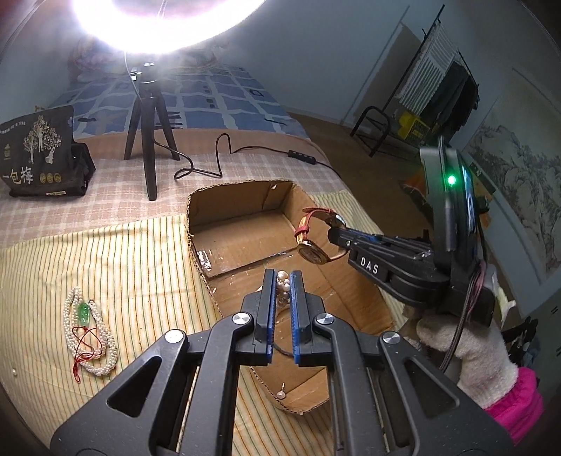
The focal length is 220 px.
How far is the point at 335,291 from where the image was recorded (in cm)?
28.7

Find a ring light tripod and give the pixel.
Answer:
(149, 140)

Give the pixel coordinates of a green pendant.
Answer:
(83, 314)

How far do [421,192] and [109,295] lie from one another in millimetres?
1752

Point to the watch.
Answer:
(314,242)

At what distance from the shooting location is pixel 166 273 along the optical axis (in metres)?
0.225

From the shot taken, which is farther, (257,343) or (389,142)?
(389,142)

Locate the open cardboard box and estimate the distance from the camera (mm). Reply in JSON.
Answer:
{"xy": [238, 207], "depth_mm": 301}

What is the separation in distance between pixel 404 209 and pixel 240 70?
54.99 inches

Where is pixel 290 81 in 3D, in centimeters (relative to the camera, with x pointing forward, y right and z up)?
(146.7, 7.1, 111.1)

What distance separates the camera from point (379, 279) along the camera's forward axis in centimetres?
12.9

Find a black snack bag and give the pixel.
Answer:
(42,154)

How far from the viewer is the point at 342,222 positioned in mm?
225

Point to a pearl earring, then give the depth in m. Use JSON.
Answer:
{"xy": [281, 395], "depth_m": 0.171}

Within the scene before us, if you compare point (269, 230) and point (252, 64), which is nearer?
point (269, 230)

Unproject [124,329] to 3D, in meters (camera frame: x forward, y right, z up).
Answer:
(0.163, -0.167, -0.115)

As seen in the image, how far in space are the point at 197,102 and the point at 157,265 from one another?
580mm

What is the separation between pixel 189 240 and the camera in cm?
19.9

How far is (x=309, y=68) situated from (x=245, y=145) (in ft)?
4.722

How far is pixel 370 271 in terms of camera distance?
0.457 ft

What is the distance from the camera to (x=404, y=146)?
7.321 feet

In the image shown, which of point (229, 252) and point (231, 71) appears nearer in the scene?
point (229, 252)

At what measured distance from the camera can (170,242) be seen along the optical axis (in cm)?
25.2
